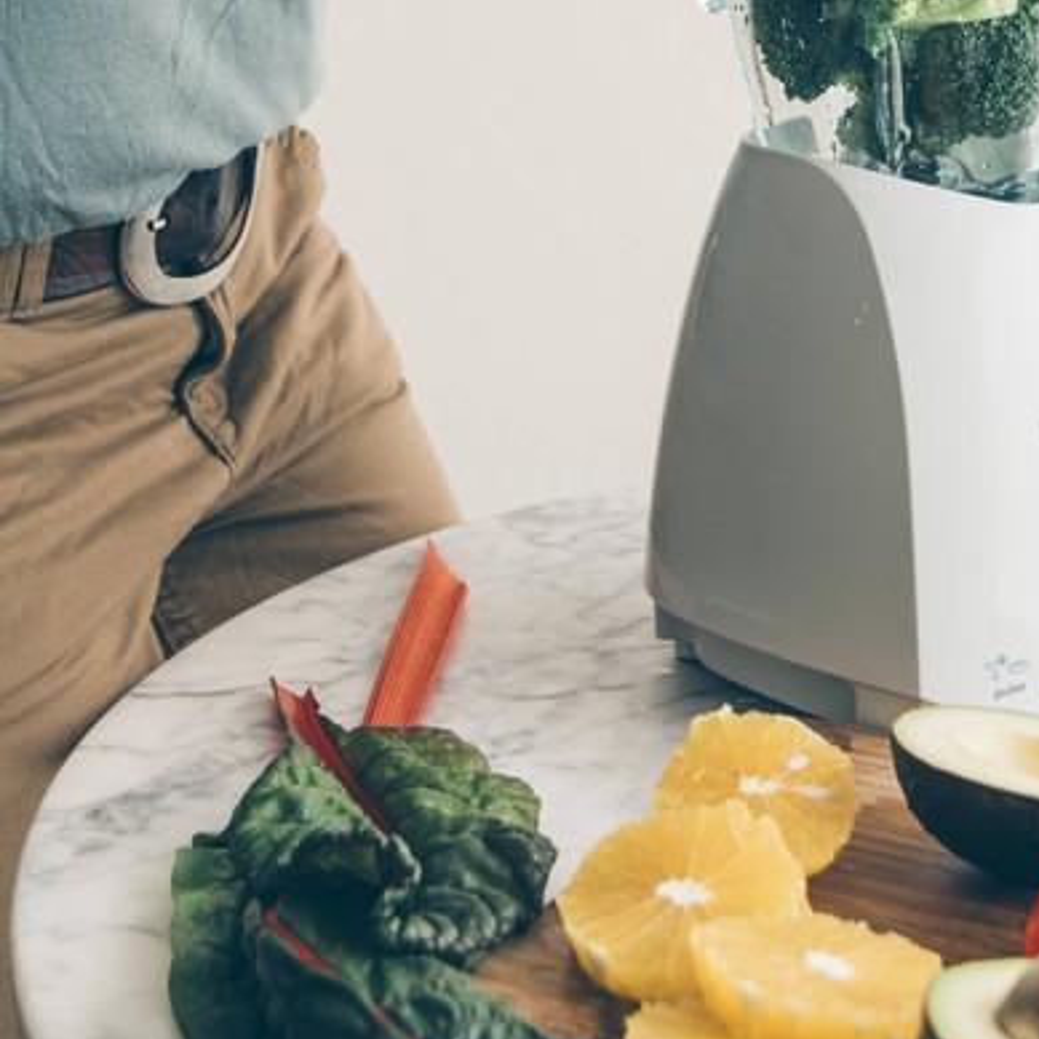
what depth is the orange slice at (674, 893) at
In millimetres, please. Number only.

992

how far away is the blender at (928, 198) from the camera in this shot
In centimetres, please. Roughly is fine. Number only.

114

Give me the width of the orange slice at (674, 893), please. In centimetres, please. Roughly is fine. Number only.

7

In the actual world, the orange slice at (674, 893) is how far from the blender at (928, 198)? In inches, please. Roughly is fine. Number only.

10

